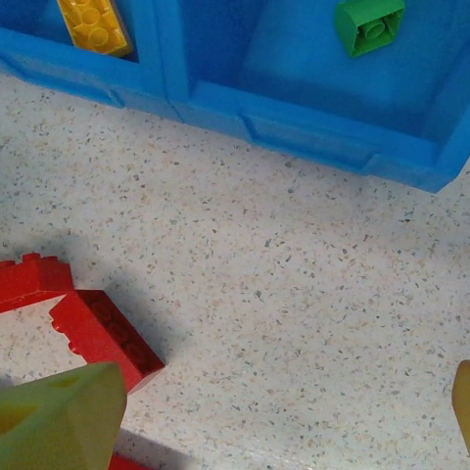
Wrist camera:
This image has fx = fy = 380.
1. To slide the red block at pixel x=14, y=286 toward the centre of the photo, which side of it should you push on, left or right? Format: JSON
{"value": "left"}
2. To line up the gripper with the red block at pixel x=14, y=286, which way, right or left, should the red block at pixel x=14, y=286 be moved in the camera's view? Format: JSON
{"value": "right"}
